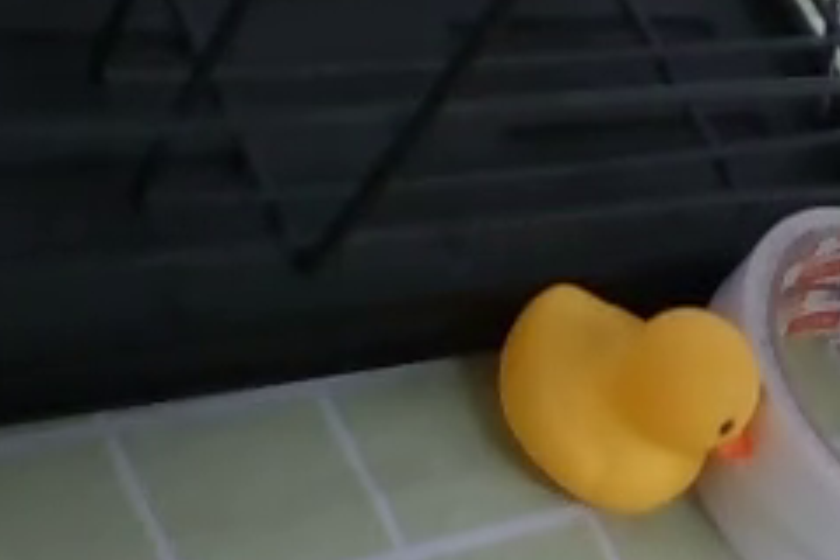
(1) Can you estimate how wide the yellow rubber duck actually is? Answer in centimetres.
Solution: 5.2
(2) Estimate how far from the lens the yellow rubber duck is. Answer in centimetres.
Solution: 42.7
